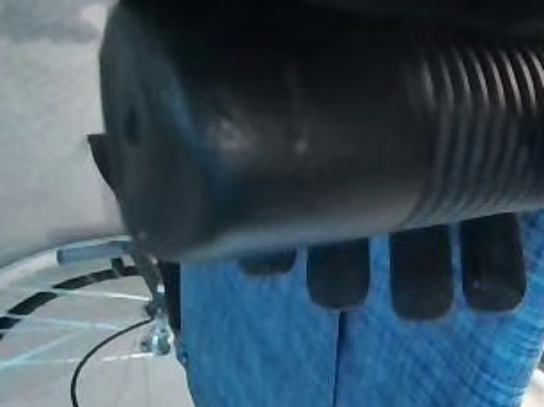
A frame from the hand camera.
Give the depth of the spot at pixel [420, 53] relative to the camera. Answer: 6.5 centimeters
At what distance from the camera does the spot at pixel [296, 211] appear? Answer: 6.3 centimeters
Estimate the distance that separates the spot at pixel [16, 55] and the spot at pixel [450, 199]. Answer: 82.6 centimeters
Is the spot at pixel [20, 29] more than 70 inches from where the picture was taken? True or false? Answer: false
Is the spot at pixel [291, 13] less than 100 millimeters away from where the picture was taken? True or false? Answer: true
